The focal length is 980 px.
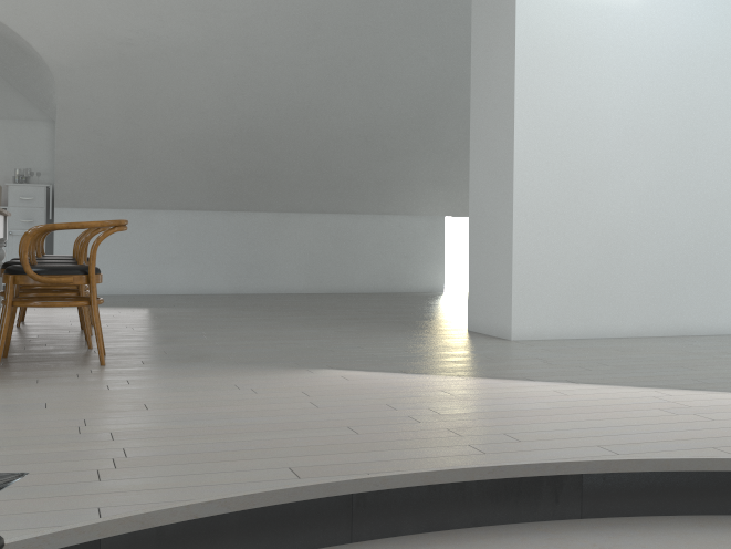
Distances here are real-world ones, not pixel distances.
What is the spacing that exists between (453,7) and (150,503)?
719 cm

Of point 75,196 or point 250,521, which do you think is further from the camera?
point 75,196

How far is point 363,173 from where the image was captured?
10.7 meters

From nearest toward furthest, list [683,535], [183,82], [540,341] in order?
[683,535] < [540,341] < [183,82]

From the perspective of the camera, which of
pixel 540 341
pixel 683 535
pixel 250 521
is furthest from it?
pixel 540 341

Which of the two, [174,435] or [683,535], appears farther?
[174,435]

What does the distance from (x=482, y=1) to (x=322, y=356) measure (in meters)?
2.89

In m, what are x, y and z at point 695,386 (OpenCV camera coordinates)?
(1.49, 0.51, 4.40)

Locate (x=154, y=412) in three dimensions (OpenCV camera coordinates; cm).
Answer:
(-78, 51, 369)

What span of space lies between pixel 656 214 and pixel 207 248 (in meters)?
5.58

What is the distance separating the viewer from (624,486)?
295 centimetres

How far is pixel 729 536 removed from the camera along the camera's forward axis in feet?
9.09

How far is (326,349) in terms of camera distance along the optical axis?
226 inches

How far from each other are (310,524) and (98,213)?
27.3 feet

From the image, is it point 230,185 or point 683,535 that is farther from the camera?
point 230,185

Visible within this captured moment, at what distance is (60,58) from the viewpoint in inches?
339

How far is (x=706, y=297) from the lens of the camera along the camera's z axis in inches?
266

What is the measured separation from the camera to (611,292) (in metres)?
6.52

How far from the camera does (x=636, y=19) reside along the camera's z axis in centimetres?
651

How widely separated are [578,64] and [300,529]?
457cm

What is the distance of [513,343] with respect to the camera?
20.1 ft

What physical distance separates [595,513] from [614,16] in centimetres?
439

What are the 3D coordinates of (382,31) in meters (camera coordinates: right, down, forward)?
(0.15, -2.24, 8.96)
